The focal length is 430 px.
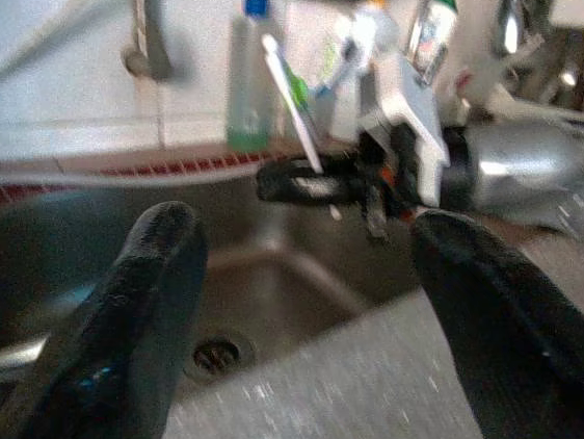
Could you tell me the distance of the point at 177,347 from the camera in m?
0.078

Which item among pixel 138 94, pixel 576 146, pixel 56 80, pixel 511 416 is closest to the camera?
pixel 511 416

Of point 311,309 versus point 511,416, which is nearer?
point 511,416

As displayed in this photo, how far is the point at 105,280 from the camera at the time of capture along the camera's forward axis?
70mm

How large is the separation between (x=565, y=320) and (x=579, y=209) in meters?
0.233

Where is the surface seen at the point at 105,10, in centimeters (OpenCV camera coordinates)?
(-20.6, -23.0, 45.6)

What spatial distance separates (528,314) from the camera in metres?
0.065

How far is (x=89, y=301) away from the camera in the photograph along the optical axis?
6.5 cm

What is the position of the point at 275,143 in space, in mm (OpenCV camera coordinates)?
(-24, -114, 625)

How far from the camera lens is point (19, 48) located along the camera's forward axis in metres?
0.422

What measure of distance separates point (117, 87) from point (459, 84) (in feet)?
1.968

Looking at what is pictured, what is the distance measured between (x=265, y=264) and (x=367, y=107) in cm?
38.7

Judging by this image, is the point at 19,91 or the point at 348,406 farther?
the point at 19,91

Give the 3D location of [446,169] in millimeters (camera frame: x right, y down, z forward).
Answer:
(94, -31, 257)

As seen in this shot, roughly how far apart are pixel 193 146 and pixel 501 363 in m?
0.548

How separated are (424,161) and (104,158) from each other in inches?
15.53

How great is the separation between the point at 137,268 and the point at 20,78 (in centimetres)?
47.3

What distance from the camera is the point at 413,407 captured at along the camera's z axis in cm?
20.5

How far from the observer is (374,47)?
0.613 metres

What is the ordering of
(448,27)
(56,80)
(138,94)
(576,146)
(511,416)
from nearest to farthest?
1. (511,416)
2. (576,146)
3. (56,80)
4. (138,94)
5. (448,27)

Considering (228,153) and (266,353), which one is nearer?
(266,353)

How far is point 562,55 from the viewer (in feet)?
2.520

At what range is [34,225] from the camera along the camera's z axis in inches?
16.17
